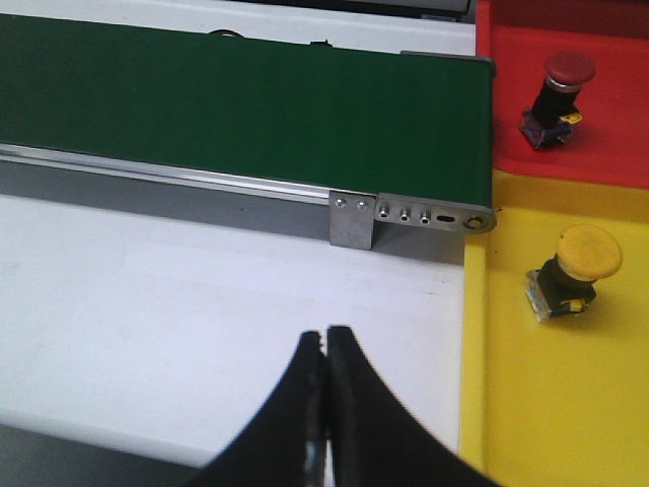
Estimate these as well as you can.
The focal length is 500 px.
How far should the fingers shift up or down, in the wrist frame, to be in line with the bare long green belt?
0.7cm up.

How big is the sideways gap from the hand to the bare long green belt, and which way?
3.5cm to the right.

remaining gripper advance to the bare long green belt?
27.5cm.

Robot, how far forward along the gripper's axis is the red button at pixel (569, 68) from your fingertips?
31.7cm.

For the next grasp on the red button at pixel (569, 68), shift left or shift right?
Right.

tcp to the yellow button at pixel (589, 254) along the approach axis, how far
18.3cm.

What's the vertical misalignment between the gripper heading and the yellow tray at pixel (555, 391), seen in the wrist cam?
14.5cm down.

